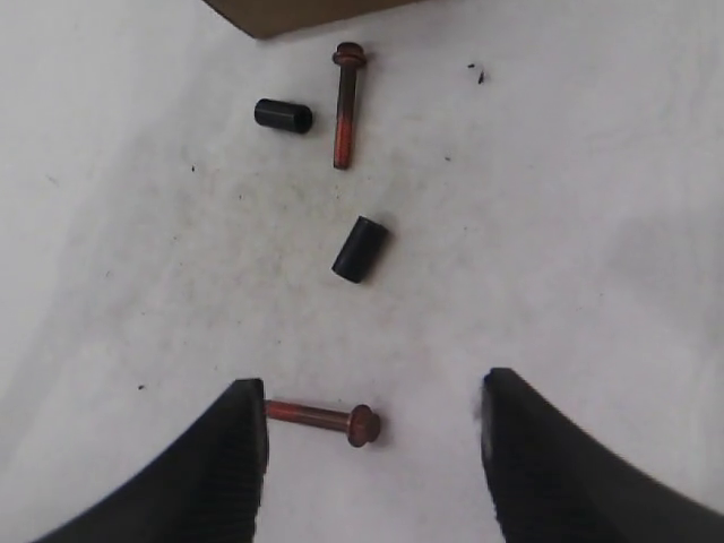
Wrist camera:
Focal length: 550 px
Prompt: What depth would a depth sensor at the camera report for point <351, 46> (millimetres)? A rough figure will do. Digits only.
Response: 315

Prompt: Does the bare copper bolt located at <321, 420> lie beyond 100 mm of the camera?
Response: Yes.

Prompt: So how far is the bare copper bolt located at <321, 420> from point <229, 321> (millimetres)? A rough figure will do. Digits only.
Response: 93

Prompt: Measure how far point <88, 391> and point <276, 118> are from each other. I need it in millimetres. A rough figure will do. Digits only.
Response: 233

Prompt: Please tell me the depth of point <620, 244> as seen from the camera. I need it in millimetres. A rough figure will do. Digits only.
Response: 240

